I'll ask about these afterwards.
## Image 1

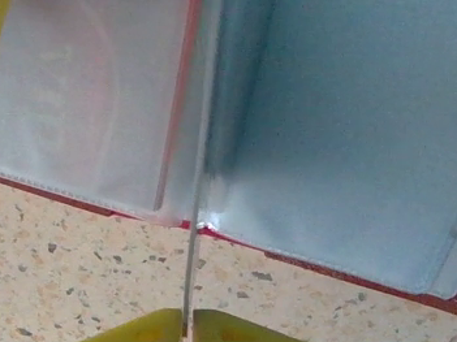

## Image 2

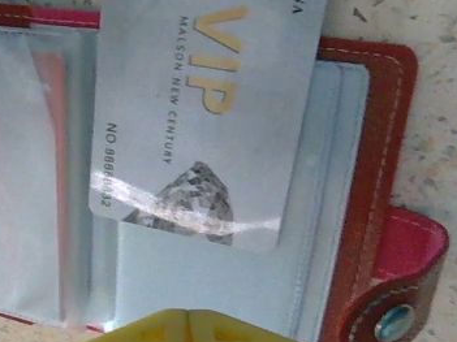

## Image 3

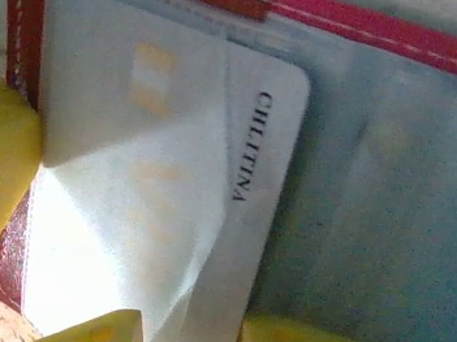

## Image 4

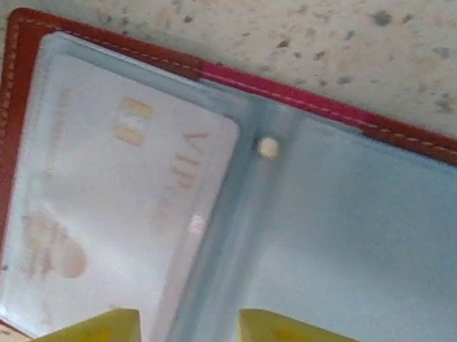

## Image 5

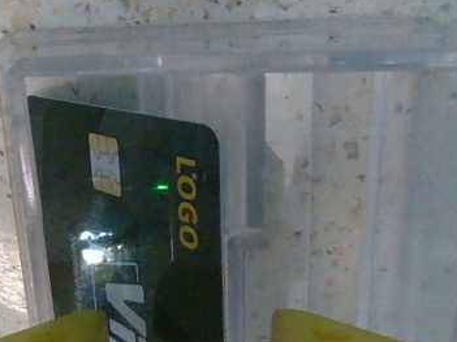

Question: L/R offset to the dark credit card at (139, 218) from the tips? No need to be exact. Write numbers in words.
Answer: nine millimetres left

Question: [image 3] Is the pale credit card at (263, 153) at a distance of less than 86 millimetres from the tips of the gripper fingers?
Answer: yes

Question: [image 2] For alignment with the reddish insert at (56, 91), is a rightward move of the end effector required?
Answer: no

